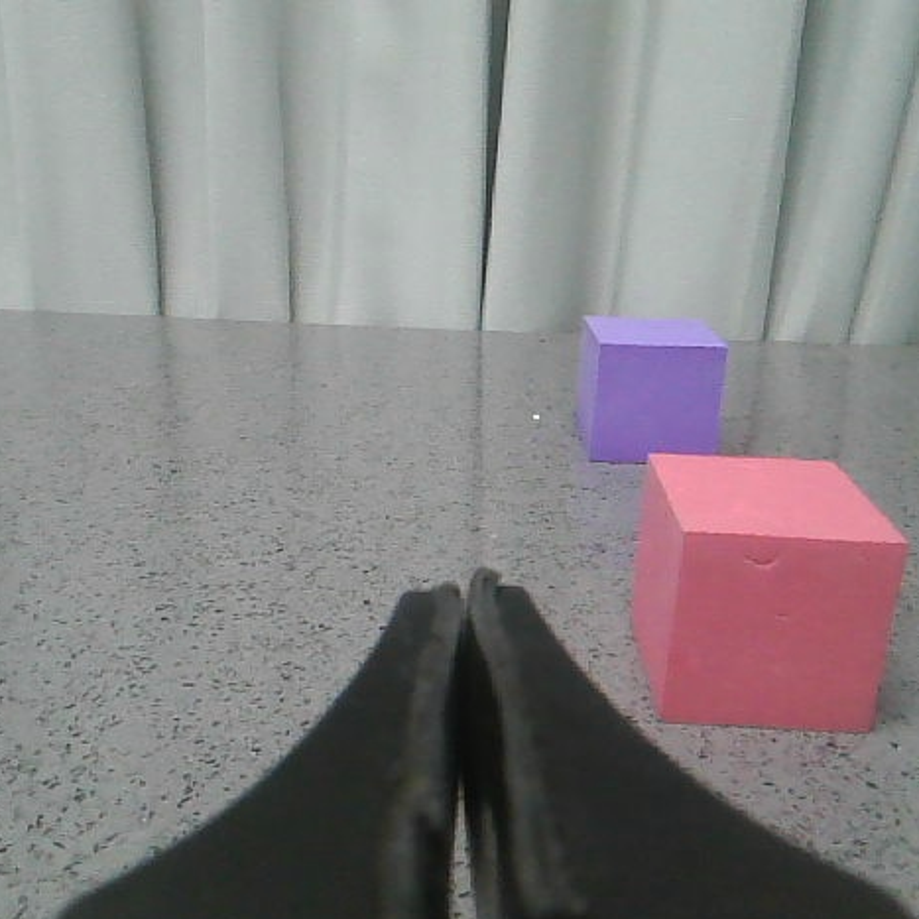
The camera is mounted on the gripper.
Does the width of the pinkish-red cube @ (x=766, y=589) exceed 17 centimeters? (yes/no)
No
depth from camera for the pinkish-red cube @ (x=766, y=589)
26.1 centimeters
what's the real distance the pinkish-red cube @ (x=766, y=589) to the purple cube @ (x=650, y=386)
20.7 centimeters
